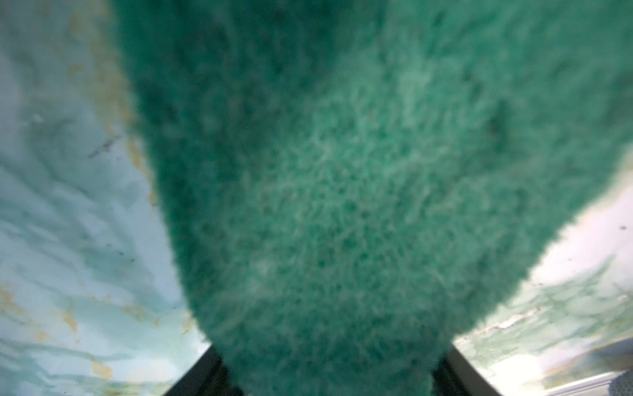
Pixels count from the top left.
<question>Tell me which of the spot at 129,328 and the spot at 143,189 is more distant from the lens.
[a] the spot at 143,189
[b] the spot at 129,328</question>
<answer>b</answer>
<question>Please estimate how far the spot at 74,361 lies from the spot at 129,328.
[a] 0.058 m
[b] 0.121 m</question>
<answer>a</answer>
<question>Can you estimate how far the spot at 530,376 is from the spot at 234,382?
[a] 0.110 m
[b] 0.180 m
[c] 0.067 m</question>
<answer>b</answer>
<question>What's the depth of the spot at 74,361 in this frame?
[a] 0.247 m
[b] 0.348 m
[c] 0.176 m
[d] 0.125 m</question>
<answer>d</answer>
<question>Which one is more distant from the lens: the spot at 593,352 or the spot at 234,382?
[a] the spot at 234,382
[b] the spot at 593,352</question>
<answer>b</answer>
